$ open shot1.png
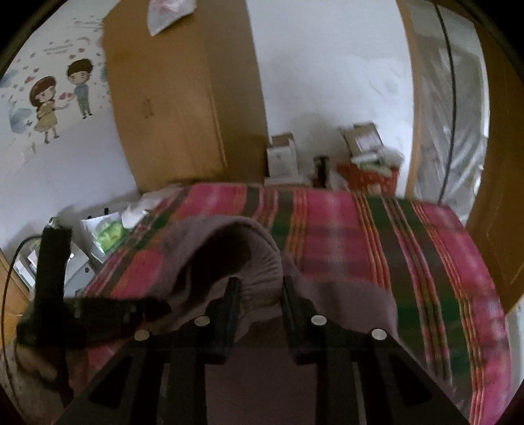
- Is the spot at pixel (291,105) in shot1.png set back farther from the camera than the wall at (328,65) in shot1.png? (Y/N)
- Y
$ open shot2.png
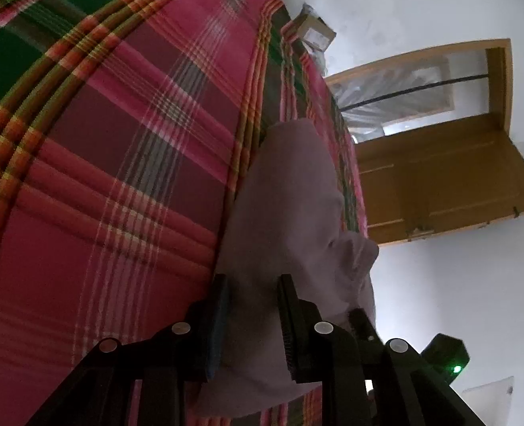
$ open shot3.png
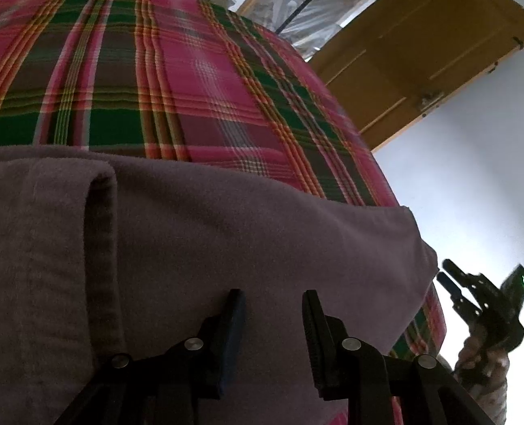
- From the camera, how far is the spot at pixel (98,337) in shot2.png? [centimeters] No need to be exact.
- 7 centimeters
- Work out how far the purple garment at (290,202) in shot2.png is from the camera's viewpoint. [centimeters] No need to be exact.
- 16 centimeters
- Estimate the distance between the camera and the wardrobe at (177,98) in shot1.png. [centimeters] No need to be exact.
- 72 centimeters
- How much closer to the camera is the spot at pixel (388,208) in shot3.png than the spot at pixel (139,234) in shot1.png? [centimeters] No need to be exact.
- 13 centimeters
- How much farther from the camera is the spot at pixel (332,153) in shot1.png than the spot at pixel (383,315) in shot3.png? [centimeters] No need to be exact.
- 99 centimeters
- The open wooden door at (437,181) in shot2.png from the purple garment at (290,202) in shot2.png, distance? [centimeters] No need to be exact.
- 177 centimeters
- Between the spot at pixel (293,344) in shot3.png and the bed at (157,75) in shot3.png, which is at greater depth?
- the bed at (157,75) in shot3.png
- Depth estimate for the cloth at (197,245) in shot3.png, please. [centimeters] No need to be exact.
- 11 centimeters
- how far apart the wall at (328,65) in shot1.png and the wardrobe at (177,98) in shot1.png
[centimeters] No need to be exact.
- 85 centimeters
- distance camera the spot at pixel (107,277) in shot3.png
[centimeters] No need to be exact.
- 8 centimeters
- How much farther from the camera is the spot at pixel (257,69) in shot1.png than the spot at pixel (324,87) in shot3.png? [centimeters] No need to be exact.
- 49 centimeters
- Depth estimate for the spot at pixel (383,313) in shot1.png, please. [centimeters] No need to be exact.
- 12 centimeters
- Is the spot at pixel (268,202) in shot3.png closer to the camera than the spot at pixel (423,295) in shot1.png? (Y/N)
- Y
